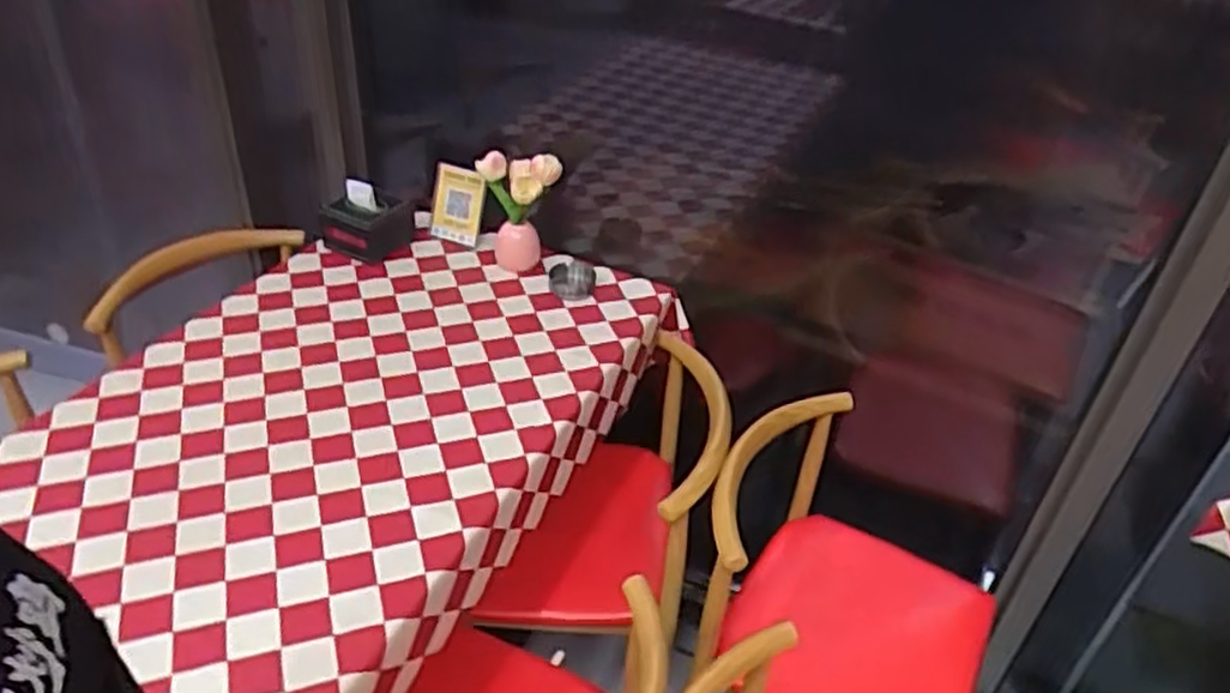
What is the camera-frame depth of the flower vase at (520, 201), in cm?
142.6
